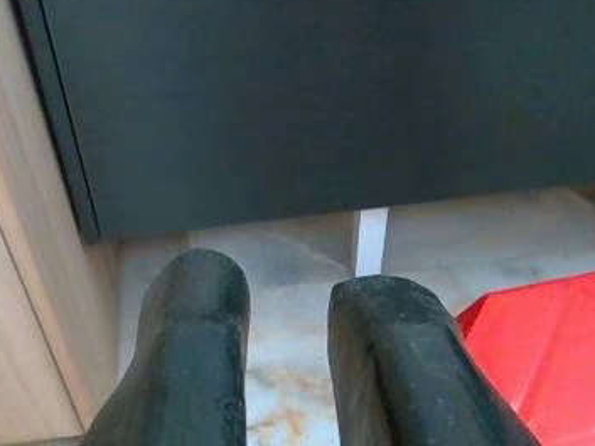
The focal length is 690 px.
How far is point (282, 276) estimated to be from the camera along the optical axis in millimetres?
1006

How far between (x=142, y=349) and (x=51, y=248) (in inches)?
22.03

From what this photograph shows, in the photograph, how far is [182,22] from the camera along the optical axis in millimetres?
604

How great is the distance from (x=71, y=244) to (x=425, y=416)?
0.67 meters

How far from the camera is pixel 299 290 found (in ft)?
3.24

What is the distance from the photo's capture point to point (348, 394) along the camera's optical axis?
8.6 cm

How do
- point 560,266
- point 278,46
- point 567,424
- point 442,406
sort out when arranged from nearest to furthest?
1. point 442,406
2. point 567,424
3. point 278,46
4. point 560,266

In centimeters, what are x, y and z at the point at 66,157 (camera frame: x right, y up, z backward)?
(-23.0, 6.5, -66.9)

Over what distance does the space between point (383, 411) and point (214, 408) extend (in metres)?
0.02

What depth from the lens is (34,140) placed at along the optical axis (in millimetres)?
587

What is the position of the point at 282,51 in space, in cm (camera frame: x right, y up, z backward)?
(-1.5, 15.8, -64.1)

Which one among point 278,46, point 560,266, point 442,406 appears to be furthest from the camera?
point 560,266

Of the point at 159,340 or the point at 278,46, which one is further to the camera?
the point at 278,46

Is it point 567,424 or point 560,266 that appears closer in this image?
point 567,424

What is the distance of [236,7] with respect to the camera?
0.60 meters

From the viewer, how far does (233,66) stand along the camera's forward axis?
64.1 centimetres

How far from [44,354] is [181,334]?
0.58 meters

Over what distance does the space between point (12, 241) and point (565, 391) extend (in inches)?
15.81

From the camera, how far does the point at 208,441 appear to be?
0.207ft

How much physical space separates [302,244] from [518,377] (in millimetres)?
721

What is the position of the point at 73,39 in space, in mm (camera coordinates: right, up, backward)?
(-196, 161, -593)

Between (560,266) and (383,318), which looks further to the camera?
(560,266)

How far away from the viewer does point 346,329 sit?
0.09 metres
